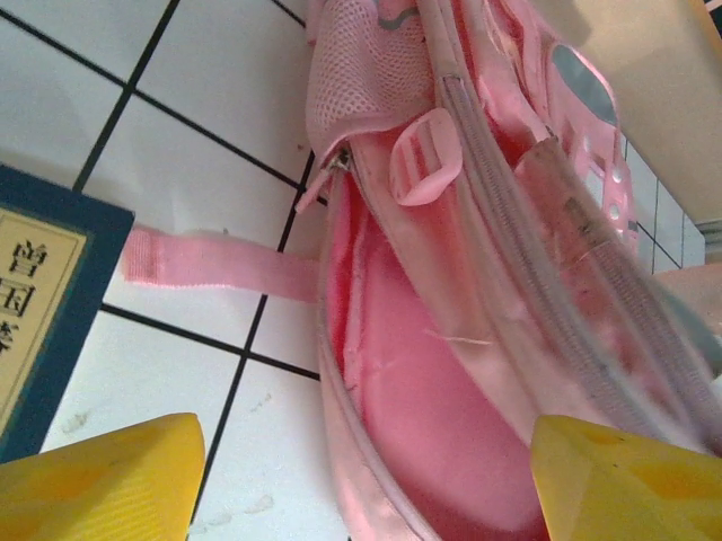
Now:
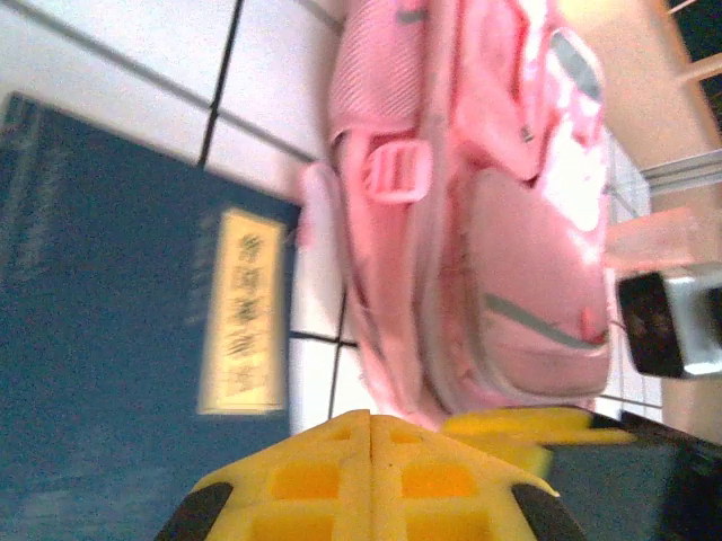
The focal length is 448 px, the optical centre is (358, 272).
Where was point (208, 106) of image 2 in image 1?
[120, 83]
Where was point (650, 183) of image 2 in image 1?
[707, 238]
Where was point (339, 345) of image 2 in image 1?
[244, 357]
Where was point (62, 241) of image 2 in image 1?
out of view
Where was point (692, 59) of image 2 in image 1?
out of view
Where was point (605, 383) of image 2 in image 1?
hidden
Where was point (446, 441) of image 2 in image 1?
on the gripper
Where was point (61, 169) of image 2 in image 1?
out of view
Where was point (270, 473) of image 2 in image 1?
on the gripper
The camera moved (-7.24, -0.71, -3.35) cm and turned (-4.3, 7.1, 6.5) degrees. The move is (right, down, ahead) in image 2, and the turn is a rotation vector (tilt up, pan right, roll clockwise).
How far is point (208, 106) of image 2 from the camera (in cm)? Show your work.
In image 1: (120, 83)
Lens distortion: small
Corrected for the turn = (120, 83) rotated by (4.3, -7.1, -6.5) degrees = (8, 59)
Disparity in x = 8 - 208 = -200 px
Pixels from centre = 8 - 358 = -350 px
Depth = (focal length × move right - pixels from centre × move ahead) / disparity = (448 × (-7.24) - (-350) × (-3.35)) / (-200) = (-3243.52 - 1172.5) / (-200) = -4416.02 / (-200) = 22.1 cm
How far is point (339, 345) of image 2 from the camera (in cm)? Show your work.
In image 1: (244, 357)
Lens distortion: small
Corrected for the turn = (244, 357) rotated by (4.3, -7.1, -6.5) degrees = (194, 341)
Disparity in x = 194 - 339 = -145 px
Pixels from centre = 194 - 358 = -164 px
Depth = (focal length × move right - pixels from centre × move ahead) / disparity = (448 × (-7.24) - (-164) × (-3.35)) / (-145) = (-3243.52 - 549.4) / (-145) = -3792.92 / (-145) = 26.2 cm
